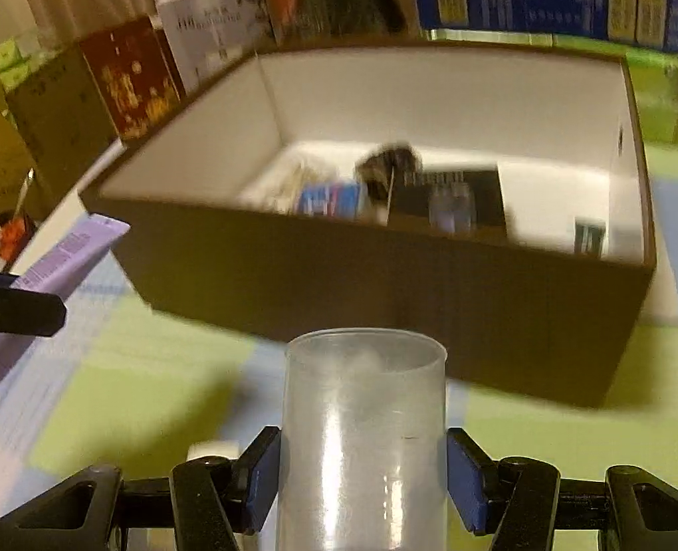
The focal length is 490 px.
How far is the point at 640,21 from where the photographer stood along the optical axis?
13.58 inches

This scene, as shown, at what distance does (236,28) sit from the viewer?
1.598 ft

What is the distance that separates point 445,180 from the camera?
34.5cm

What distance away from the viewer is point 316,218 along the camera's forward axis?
22.2cm

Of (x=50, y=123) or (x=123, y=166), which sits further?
(x=50, y=123)

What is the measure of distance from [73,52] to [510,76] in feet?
4.095

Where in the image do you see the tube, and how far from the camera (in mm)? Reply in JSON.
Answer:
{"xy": [70, 263], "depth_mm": 198}

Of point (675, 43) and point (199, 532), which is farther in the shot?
point (675, 43)

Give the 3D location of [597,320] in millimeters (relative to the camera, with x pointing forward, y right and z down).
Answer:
(195, 112, 18)

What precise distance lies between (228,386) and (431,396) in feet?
0.693

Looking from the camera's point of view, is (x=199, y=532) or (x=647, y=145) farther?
(x=647, y=145)

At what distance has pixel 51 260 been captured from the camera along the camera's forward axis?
20.0 cm

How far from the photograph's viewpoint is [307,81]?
0.449 meters

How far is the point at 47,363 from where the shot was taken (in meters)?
0.359

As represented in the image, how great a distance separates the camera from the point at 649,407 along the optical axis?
9.36 inches

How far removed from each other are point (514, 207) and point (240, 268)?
22.5 centimetres

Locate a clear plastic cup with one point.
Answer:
(363, 445)

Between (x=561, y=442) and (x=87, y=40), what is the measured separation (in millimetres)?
626

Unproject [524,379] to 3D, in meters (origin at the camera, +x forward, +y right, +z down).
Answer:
(0.247, 0.099, 0.054)
